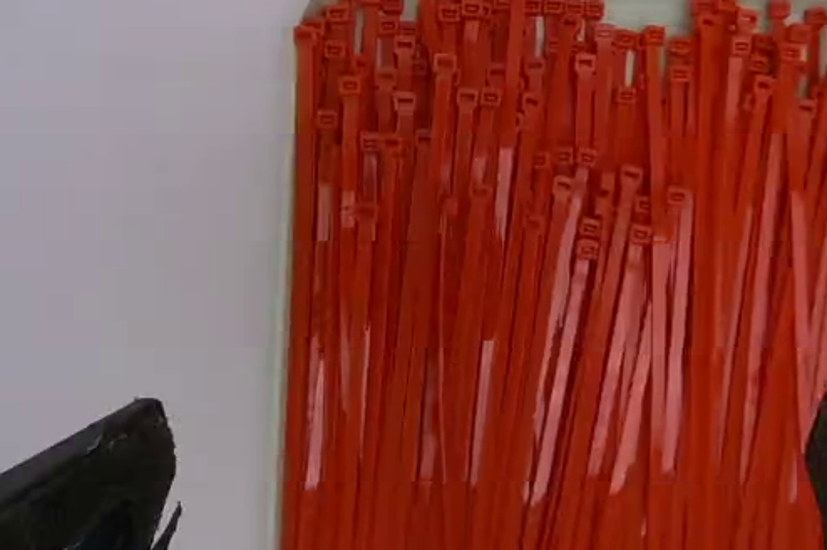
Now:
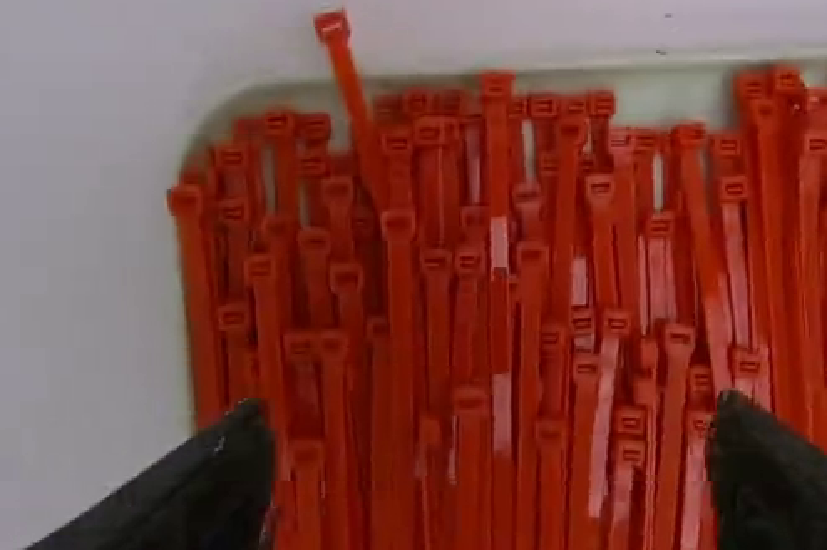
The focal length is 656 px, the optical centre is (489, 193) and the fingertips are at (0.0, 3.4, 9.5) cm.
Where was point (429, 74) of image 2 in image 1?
out of view
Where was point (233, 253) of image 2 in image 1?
[330, 78]
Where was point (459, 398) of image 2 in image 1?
[473, 189]
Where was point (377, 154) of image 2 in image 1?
[434, 20]
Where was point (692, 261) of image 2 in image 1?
[646, 124]
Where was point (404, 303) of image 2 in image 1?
[443, 120]
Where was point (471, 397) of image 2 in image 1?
[481, 188]
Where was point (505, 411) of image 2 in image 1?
[504, 202]
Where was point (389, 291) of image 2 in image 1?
[433, 111]
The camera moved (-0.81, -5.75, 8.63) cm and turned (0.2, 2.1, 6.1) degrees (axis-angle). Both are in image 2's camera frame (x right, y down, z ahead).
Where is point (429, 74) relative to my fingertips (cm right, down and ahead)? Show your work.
Match in image 1: out of view, so can't triangulate
Estimated depth ~ 19.7 cm
Right of the camera = (x - centre x) * depth / focal length = (429 - 489) * 19.7 / 656 = -1.8 cm
Down from the camera = (y - centre y) * depth / focal length = (74 - 193) * 19.7 / 656 = -3.6 cm
Offset = (right, down, depth) - fingertips = (-1.8, -3.6, 19.7) - (0.0, 3.4, 9.5) = (-1.8, -7.0, 10.2) cm
Would the fingertips close on that exact spot? no
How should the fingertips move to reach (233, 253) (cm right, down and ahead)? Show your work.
Match in image 1: (330, 78)
Lens distortion: small
Corrected for the turn = (330, 78) rotated by (-0.2, -2.1, -6.1) degrees = (293, 98)
Shift in y = 98 - 253 = -155 px
Pixels from centre = 98 - 193 = -95 px
Depth = (focal length * move down - pixels from centre * move ahead) / shift = (656 * (-5.75) - (-95) * 8.63) / (-155) = (-3772 - (-819.85)) / (-155) = -2952.15 / (-155) = 19.0 cm
Right of the camera = (x - centre x) * depth / focal length = (233 - 489) * 19.0 / 656 = -7.4 cm
Down from the camera = (y - centre y) * depth / focal length = (253 - 193) * 19.0 / 656 = 1.7 cm
Offset = (right, down, depth) - fingertips = (-7.4, 1.7, 19.0) - (0.0, 3.4, 9.5) = (-7.4, -1.7, 9.5) cm
Would the fingertips close on that exact spot? no
